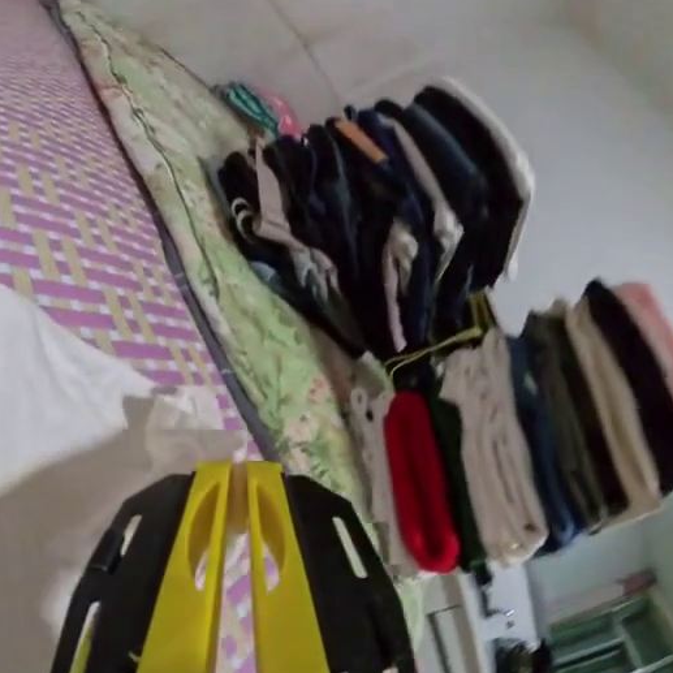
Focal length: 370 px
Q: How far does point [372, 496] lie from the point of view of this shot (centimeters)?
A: 41.6 cm
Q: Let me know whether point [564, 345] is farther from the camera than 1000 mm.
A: no
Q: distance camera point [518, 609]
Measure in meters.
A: 1.307 m
